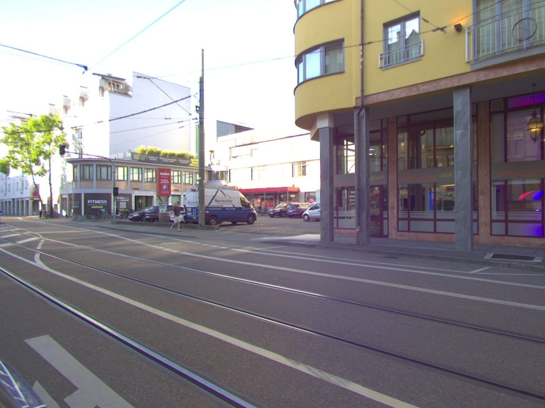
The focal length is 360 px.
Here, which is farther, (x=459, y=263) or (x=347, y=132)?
(x=347, y=132)

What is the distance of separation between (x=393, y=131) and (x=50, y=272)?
1299cm

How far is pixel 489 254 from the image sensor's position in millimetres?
11994

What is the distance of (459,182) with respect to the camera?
13.0 metres

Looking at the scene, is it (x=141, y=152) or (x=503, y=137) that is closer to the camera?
(x=503, y=137)

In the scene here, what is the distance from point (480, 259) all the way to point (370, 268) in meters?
3.45

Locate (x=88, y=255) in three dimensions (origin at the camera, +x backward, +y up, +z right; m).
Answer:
(-13.71, -1.88, -6.82)

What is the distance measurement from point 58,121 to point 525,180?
189ft

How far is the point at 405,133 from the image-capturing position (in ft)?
47.4

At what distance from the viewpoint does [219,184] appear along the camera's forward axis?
52.1 meters

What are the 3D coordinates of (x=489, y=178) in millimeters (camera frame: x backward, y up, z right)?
(-12295, 897, 7749)

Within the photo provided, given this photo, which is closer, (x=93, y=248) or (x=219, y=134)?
(x=93, y=248)

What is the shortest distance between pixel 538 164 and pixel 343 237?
805 cm

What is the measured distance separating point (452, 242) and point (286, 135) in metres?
31.5

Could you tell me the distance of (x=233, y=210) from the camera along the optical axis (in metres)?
25.3

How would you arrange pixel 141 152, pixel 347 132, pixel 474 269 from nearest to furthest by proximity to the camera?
pixel 474 269 < pixel 347 132 < pixel 141 152

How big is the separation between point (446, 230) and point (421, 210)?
351 centimetres

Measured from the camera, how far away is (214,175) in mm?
49843

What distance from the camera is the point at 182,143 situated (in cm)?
5428

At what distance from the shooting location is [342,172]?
1808 cm

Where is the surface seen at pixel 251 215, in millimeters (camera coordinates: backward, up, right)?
(-26504, -829, -1560)

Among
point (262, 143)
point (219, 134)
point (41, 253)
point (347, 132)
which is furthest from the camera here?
point (219, 134)

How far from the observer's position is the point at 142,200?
43389mm
